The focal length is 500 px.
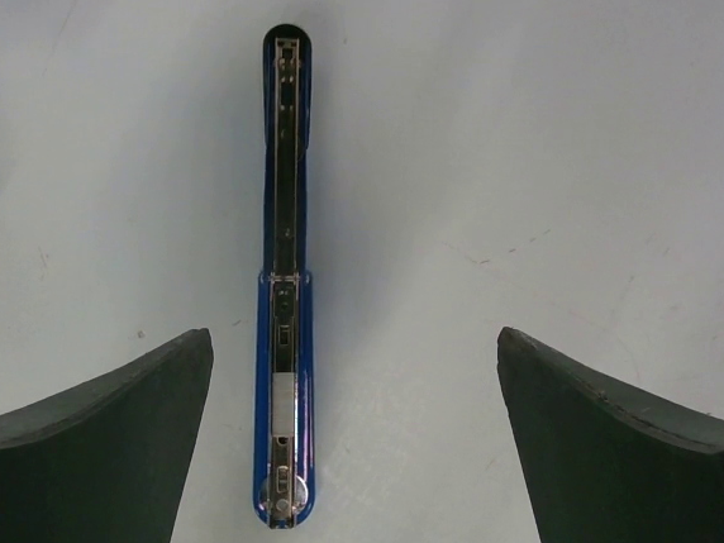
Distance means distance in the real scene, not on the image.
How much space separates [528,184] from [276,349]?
189 millimetres

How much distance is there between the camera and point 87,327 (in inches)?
11.28

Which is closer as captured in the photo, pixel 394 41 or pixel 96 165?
pixel 96 165

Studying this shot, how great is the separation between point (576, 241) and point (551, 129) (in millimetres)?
74

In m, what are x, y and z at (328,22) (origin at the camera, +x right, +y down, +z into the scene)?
(-0.021, -0.156, 0.311)

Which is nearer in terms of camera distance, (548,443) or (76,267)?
(548,443)

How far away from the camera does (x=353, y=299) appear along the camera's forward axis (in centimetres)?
30.4

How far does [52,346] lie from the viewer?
0.931 ft

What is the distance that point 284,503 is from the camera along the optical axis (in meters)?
0.27

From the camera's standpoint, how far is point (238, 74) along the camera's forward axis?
304 millimetres

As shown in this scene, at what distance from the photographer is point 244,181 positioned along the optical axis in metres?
0.30

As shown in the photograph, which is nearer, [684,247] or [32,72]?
[32,72]

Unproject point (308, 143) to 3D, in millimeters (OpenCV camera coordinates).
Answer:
(-31, -73, 286)

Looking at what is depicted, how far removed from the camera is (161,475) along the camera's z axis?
11.0 cm

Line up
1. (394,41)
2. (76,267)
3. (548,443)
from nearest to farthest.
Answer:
(548,443), (76,267), (394,41)

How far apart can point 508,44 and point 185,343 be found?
29.0cm

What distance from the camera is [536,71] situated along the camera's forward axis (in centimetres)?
32.3

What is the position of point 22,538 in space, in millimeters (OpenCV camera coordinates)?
(-47, 37, 66)

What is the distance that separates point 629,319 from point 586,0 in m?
0.21

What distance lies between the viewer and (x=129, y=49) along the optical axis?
298 millimetres

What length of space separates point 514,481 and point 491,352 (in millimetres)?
83

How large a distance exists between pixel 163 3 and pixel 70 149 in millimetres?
106

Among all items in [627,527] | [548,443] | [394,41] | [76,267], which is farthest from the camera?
[394,41]
